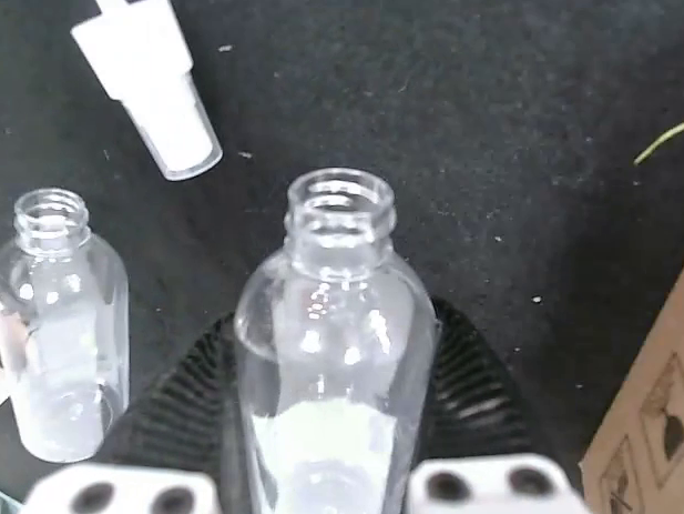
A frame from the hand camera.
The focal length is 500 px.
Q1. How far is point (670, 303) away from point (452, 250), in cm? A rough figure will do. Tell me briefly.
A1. 6 centimeters or so.

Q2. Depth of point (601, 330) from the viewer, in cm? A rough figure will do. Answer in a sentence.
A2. I'd say 15 centimeters.

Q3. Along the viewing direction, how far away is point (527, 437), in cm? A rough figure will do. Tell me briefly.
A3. Close to 9 centimeters.

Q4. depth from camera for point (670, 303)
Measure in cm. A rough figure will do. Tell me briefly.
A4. Approximately 14 centimeters.

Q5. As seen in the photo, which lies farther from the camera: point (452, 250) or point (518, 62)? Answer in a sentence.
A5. Point (452, 250), it's more distant.

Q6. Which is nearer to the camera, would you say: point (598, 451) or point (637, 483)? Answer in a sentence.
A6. Point (637, 483) is nearer.

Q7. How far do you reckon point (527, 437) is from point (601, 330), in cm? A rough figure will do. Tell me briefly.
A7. approx 8 centimeters

